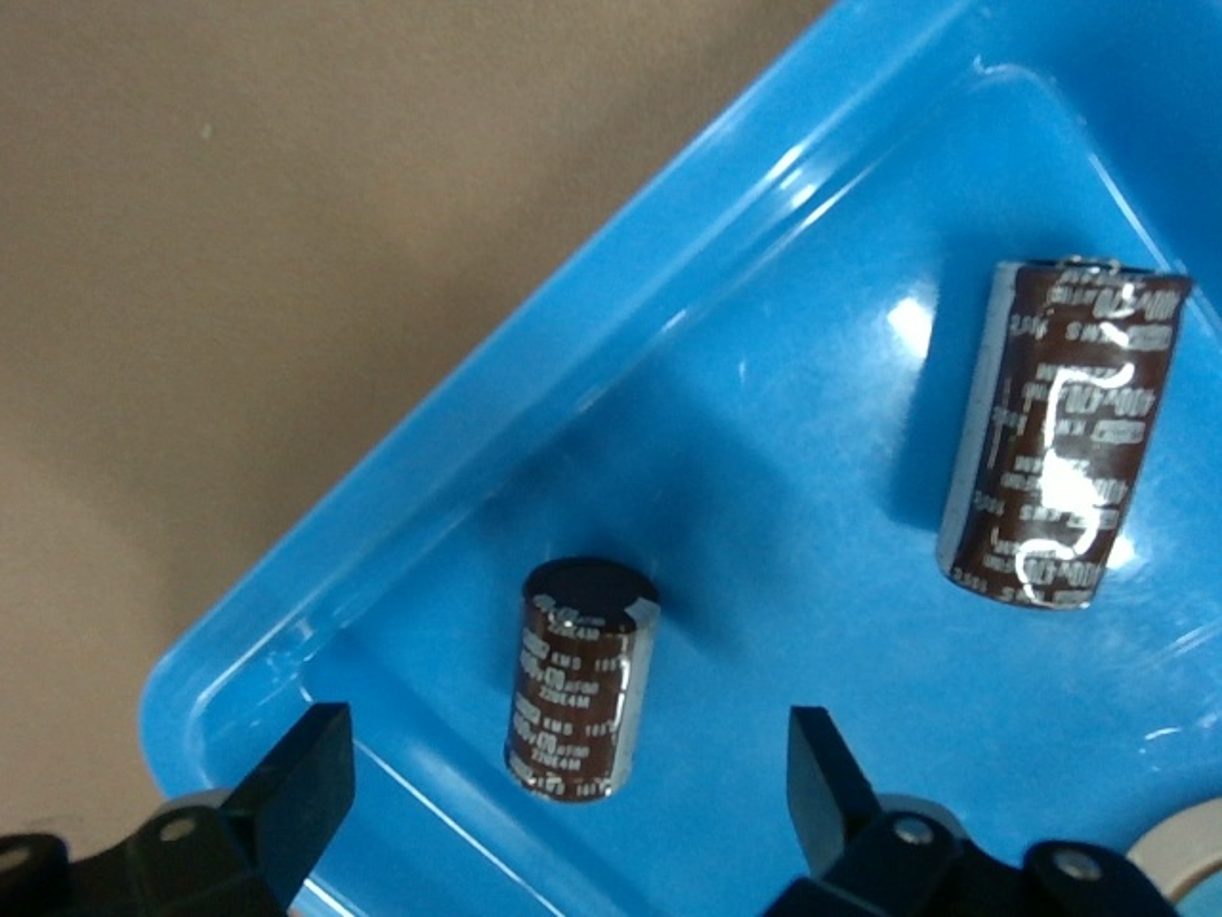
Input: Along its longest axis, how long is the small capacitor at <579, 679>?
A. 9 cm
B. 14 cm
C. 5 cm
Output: C.
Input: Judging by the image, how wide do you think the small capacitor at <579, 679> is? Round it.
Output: 3 cm.
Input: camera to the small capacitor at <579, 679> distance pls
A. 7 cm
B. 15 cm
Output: B.
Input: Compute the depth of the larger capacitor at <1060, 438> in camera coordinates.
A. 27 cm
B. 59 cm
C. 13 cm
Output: C.
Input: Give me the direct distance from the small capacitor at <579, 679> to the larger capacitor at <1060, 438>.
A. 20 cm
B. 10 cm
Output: B.
